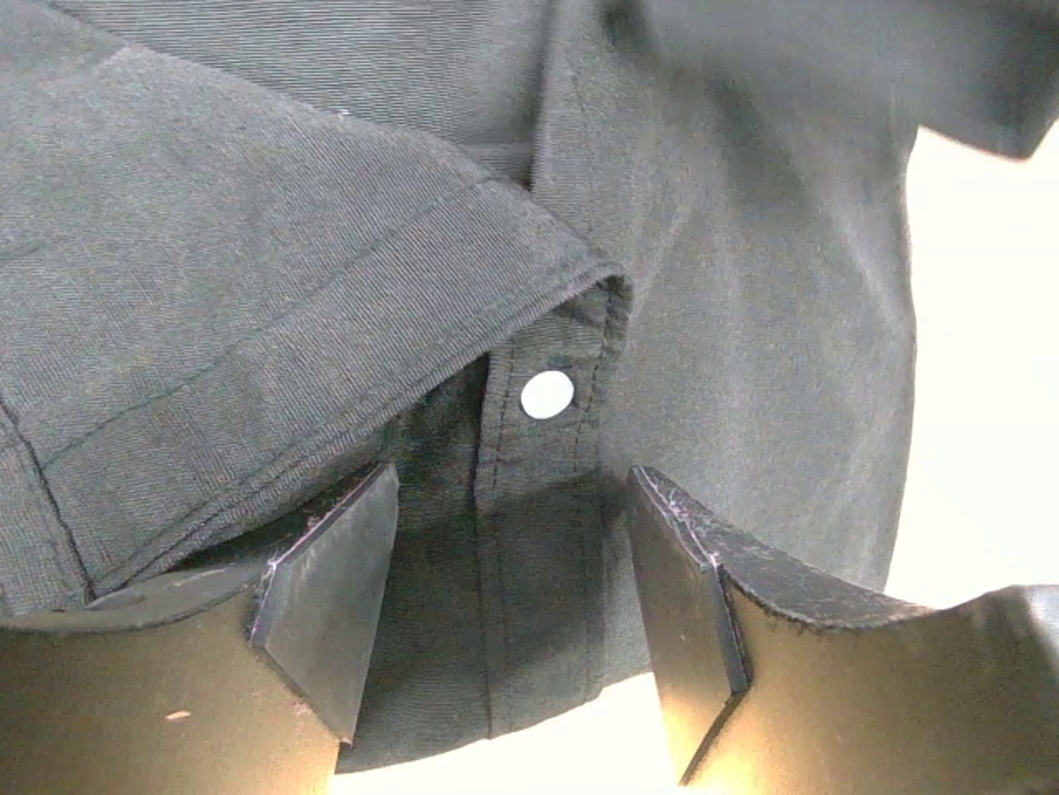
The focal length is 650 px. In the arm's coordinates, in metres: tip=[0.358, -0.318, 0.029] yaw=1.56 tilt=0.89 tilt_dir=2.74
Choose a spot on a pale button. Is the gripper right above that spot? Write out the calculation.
Pale button: pixel (546, 396)
Going straight down, the gripper lands at: (508, 477)
Error right in the image ≈ 0.000 m
Error up in the image ≈ 0.020 m
Image right, in the arm's axes = (cos(yaw), sin(yaw)) = (cos(1.56), sin(1.56)) = (0.011, 1.000)
Image up, in the arm's axes = (-sin(yaw), cos(yaw)) = (-1.000, 0.011)
Move = error right × image right + error up × image up = 0.000 × (0.011, 1.000) + 0.020 × (-1.000, 0.011) = (-0.020, 0.000) m
Target = tip + move = (0.358, -0.318) + (-0.020, 0.000) = (0.338, -0.318) m
Length of the move = √((-0.020)² + 0.000²) = 0.02000 m
Lined up (within 0.02 m)? 0.02000 ≥ 0.02, so no
